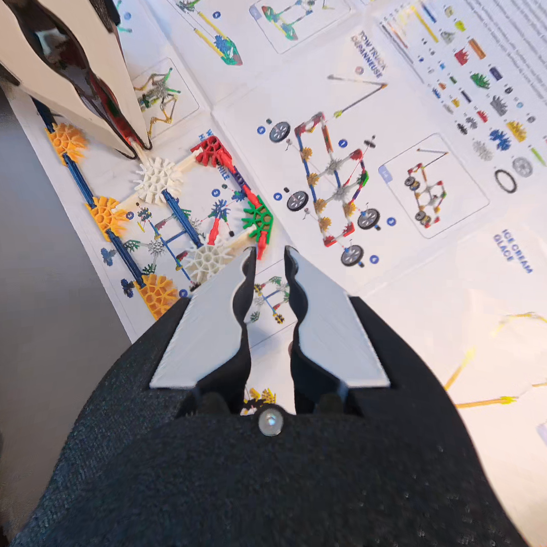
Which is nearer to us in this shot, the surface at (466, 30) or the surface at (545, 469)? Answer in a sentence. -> The surface at (545, 469) is nearer the lens.
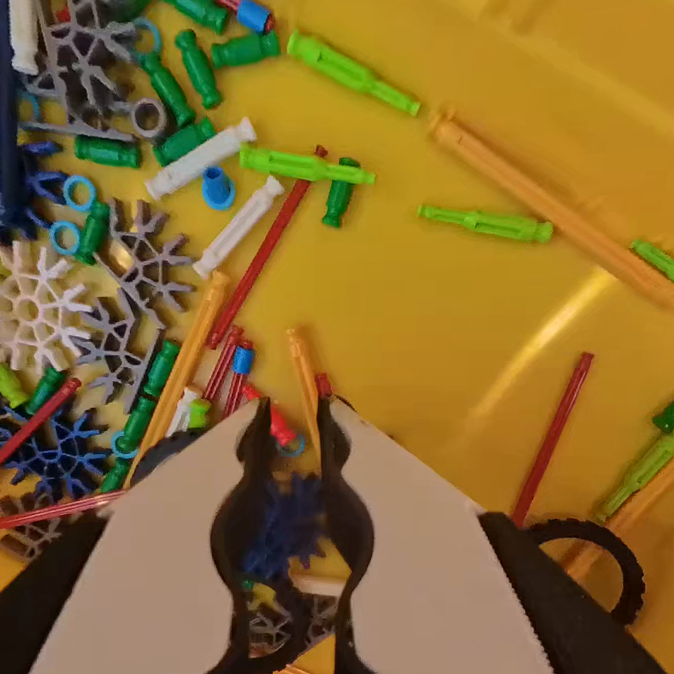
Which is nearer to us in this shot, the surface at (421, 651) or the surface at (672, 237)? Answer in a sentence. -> The surface at (421, 651) is nearer the lens.
